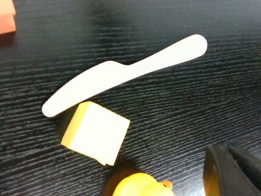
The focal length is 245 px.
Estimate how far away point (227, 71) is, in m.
0.28
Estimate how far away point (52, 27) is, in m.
0.21
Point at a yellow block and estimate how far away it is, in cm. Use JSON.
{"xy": [96, 132], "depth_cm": 17.2}
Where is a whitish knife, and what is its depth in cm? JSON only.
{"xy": [122, 73], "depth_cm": 22.1}
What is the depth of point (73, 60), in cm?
20.9
